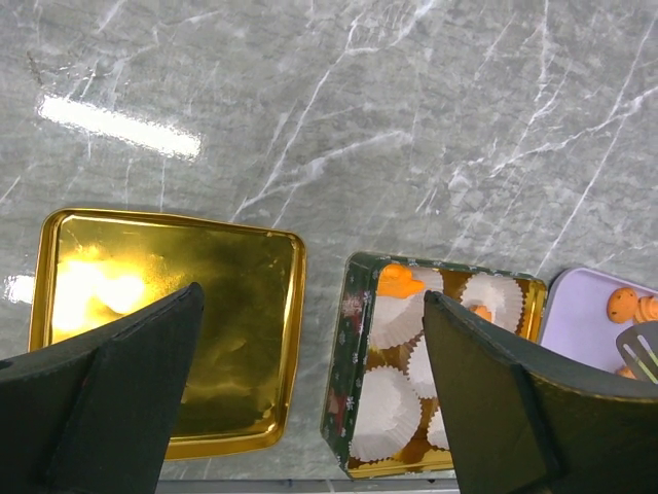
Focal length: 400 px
(1) if the hand moves 200 millimetres straight ahead, does it still fall short of the lilac tray seen at <579, 331>
Solution: no
(2) Exercise: find the lateral displacement from the fingertips to the lilac tray seen at <579, 331>.
Solution: right 284 millimetres
